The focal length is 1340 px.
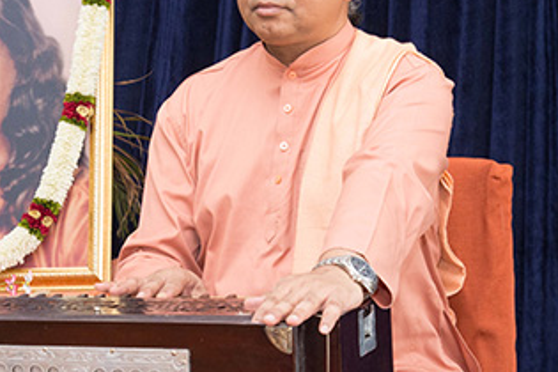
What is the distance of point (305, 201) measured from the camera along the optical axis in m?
2.92

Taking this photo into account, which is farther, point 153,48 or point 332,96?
point 153,48

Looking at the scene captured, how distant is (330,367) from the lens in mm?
2080

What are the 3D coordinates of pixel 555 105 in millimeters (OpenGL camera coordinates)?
(863, 253, -4274)

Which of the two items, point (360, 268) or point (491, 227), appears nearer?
point (360, 268)

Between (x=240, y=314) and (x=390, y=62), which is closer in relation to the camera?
(x=240, y=314)

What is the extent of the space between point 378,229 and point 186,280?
0.48 meters

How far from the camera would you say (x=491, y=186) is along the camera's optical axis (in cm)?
318

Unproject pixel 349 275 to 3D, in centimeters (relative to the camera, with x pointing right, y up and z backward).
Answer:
(12, -15, -235)

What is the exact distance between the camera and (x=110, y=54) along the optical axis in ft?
12.4

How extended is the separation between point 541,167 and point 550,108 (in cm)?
19

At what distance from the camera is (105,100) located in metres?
3.75

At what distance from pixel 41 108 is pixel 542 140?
1.57 m

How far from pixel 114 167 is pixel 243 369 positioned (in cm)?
229

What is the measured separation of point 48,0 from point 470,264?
1470 mm

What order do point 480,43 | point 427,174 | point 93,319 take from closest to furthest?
point 93,319, point 427,174, point 480,43

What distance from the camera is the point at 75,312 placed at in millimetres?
2138

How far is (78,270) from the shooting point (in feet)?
12.1

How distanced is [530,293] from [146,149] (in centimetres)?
142

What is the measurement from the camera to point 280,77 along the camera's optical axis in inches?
126

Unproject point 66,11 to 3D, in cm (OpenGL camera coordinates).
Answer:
(-61, 50, -381)

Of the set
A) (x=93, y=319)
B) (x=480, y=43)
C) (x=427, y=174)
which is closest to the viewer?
(x=93, y=319)

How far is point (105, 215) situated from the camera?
3695 millimetres
